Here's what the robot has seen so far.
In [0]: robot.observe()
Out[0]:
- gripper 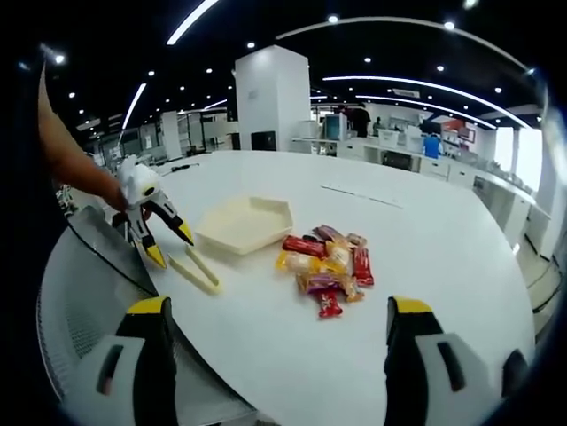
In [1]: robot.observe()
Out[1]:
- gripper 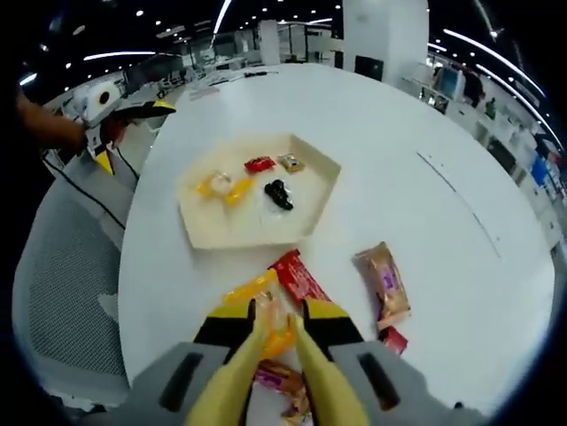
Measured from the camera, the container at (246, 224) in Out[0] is 42 cm away.
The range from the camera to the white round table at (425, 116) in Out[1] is 46 cm.
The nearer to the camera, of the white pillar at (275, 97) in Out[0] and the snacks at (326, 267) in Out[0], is the snacks.
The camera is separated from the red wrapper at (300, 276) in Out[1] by 16 cm.
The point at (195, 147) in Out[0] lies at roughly 606 cm from the camera.
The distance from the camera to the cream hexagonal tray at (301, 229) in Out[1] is 20 cm.
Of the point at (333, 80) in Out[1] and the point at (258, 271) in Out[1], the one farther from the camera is the point at (333, 80) in Out[1].
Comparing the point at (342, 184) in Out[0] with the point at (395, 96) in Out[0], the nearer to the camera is the point at (342, 184) in Out[0].
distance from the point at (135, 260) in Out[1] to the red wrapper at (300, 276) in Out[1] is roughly 22 cm
